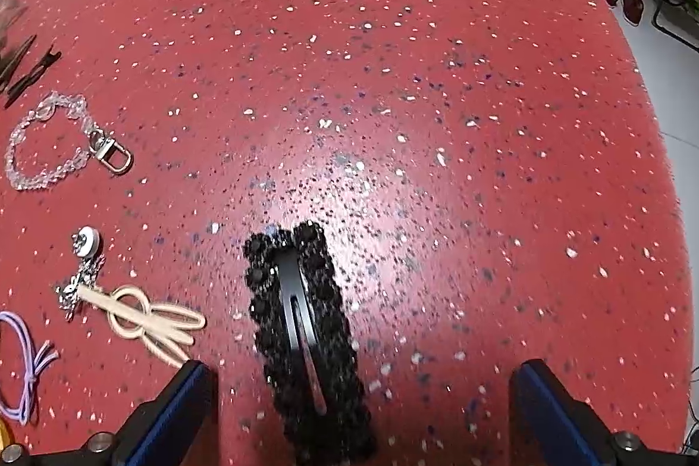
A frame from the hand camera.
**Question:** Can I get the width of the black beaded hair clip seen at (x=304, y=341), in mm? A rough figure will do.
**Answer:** ~28 mm

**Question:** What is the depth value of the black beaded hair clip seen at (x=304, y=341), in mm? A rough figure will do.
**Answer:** ~110 mm

